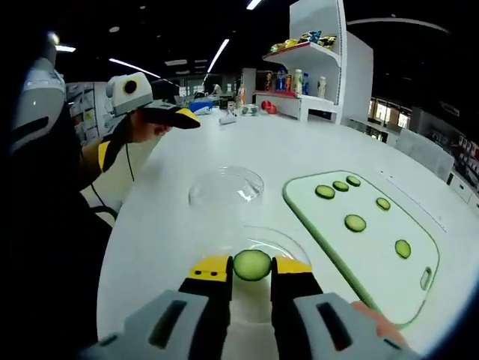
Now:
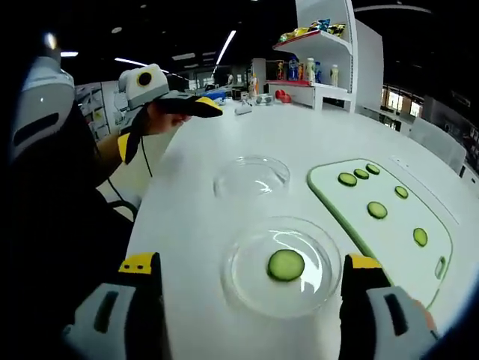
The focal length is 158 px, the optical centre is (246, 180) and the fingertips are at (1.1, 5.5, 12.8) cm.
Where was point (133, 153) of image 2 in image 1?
[111, 161]
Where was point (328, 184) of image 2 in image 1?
[304, 196]
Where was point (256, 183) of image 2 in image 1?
[230, 193]
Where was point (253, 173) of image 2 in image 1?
[228, 184]
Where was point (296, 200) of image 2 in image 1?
[268, 212]
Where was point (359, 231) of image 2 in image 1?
[333, 244]
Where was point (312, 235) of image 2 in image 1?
[283, 247]
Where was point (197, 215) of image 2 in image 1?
[171, 224]
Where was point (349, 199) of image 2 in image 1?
[325, 212]
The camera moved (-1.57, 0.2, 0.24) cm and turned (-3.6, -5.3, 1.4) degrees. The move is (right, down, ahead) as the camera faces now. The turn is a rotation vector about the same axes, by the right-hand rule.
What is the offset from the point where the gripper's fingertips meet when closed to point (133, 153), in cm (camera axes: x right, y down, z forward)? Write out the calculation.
Match in image 1: (111, 161)
Lens distortion: too large to triangulate
Estimated depth ≈ 17.1 cm
Right of the camera ≈ -15.2 cm
Down from the camera ≈ -3.7 cm
From the fingertips = (right, down, depth) − fingertips = (-15.2, -3.7, 17.1) − (1.1, 5.5, 12.8) = (-16.3, -9.2, 4.3) cm
Is that point where the fingertips would close? no
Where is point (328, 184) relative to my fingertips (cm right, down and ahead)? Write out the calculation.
Match in image 1: (304, 196)
Lens distortion: small
Without the rotation = (304, 196) rotated by (3.6, 5.3, -1.4) degrees = (321, 185)
Disparity in x = 321 − 328 = -7 px, too small to triangulate
Estimated depth ≈ 21.3 cm
Right of the camera ≈ 12.2 cm
Down from the camera ≈ 0.5 cm
From the fingertips = (right, down, depth) − fingertips = (12.2, 0.5, 21.3) − (1.1, 5.5, 12.8) = (11.1, -5.0, 8.5) cm
Is that point where the fingertips would close? no
